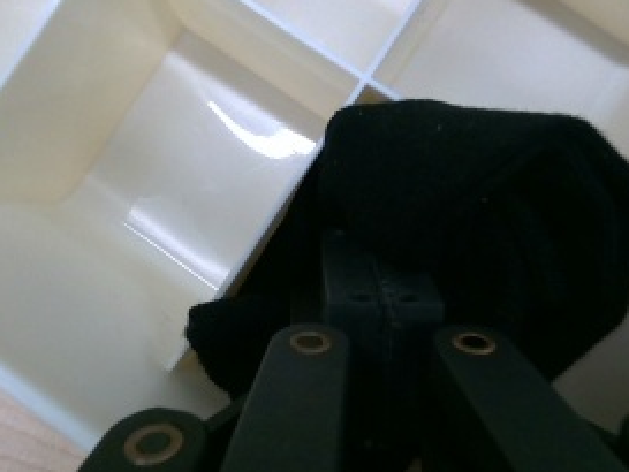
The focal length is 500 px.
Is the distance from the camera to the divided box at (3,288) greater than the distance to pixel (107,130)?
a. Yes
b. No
b. No

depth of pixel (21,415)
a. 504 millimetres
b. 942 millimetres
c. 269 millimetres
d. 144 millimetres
d. 144 millimetres

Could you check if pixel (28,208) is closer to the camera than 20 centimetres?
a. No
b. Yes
b. Yes

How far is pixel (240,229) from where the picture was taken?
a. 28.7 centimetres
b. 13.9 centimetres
b. 13.9 centimetres

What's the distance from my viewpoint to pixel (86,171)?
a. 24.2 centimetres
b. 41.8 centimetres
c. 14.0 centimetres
c. 14.0 centimetres

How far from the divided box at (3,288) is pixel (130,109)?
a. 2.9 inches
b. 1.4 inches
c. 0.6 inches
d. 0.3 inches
a. 2.9 inches

